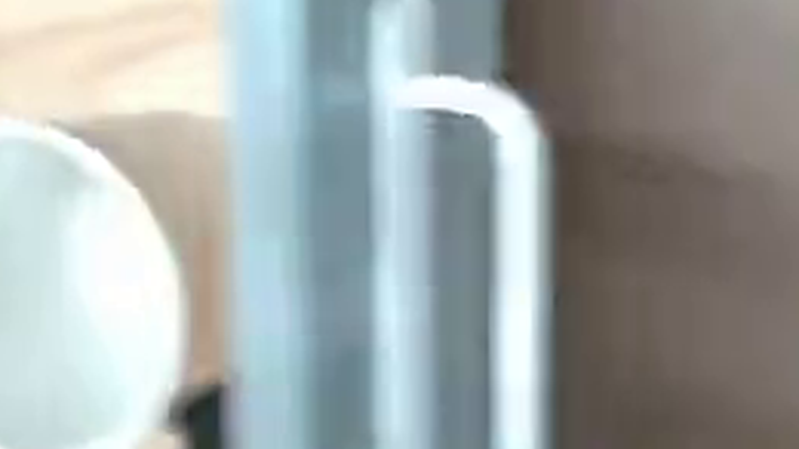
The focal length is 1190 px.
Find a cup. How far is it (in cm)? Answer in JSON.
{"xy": [29, 321], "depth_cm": 36.2}
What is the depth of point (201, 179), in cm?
33.2
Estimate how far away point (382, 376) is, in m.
0.273
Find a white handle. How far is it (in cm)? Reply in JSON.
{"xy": [410, 90], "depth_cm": 26.3}
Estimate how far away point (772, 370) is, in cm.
52.1
